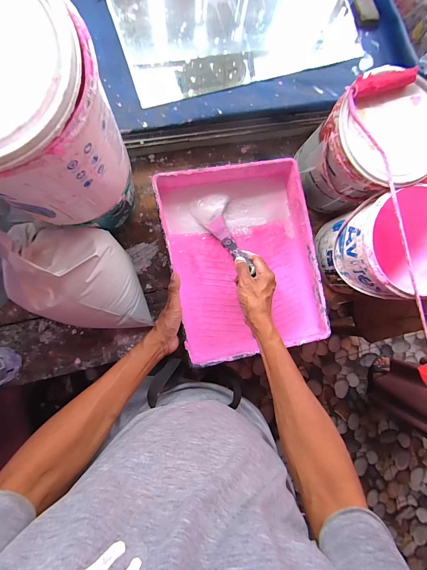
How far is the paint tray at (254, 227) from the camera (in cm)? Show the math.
Edge pixels: (218, 165), (256, 354)
Real size: about 37.7 cm
Size in pixels = sqrt((256 - 218)^2 + (354 - 165)^2) = 193 px
Focal length: about 270 px
Depth = focal length * real size / size in pixels = 270 * 37.7 / 193 = 52.7 cm
